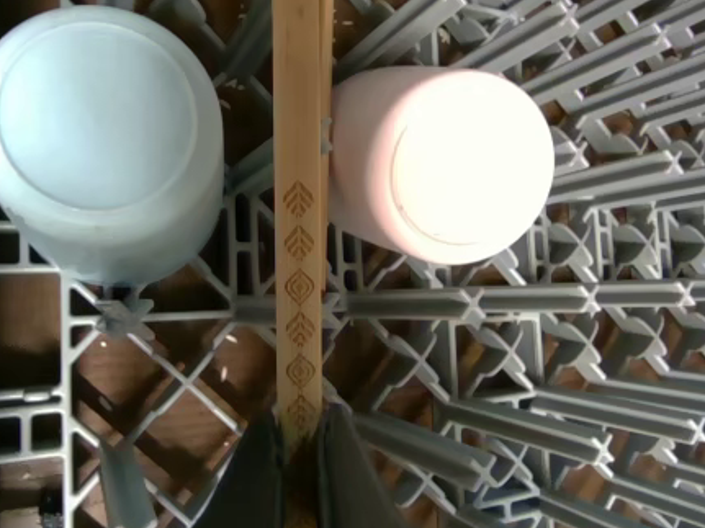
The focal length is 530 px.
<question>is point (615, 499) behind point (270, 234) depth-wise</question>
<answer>yes</answer>
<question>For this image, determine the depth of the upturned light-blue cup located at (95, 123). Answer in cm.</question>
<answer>11.2 cm</answer>
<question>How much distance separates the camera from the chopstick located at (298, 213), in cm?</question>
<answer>8.4 cm</answer>
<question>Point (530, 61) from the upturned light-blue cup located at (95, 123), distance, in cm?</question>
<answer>26.0 cm</answer>
